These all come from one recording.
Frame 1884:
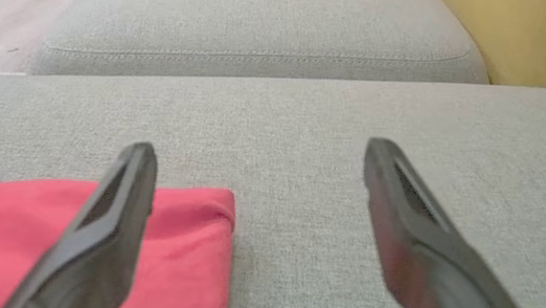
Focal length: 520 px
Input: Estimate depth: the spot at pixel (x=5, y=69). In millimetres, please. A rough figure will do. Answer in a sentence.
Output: Its depth is about 1295 millimeters.
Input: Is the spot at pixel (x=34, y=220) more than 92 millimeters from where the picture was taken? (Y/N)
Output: Y.
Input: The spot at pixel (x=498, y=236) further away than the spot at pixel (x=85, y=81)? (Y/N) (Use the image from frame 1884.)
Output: N.
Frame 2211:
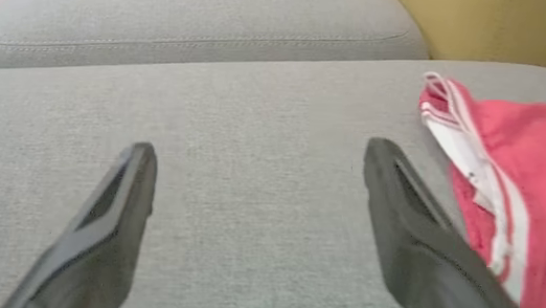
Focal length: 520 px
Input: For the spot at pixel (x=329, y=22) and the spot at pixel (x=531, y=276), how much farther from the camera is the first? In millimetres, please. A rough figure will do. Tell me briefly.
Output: Looks like 388 millimeters.
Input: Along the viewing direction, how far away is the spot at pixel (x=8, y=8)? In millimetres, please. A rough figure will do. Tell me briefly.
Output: Around 603 millimeters.
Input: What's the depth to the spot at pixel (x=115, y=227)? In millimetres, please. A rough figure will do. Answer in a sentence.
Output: Its depth is about 85 millimeters.
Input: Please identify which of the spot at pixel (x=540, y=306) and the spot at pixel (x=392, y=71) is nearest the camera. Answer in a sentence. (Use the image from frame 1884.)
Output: The spot at pixel (x=540, y=306) is closer to the camera.
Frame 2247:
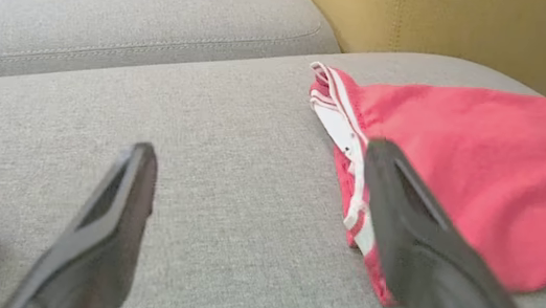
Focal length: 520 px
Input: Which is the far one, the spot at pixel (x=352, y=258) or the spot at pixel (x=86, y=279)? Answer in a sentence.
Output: My answer is the spot at pixel (x=352, y=258).
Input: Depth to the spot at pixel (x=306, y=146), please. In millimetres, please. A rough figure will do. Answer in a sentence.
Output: I'd say 328 millimeters.
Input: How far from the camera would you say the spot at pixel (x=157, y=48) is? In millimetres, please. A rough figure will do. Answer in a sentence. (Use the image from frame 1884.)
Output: The camera is 579 millimeters from the spot at pixel (x=157, y=48).
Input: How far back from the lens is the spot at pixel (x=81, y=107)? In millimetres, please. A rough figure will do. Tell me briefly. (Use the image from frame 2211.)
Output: 334 millimeters, roughly.
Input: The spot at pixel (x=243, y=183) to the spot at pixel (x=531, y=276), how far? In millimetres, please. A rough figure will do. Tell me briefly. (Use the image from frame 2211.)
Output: Around 138 millimeters.
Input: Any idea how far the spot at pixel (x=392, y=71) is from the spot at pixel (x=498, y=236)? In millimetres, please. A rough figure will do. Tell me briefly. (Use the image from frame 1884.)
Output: About 338 millimeters apart.
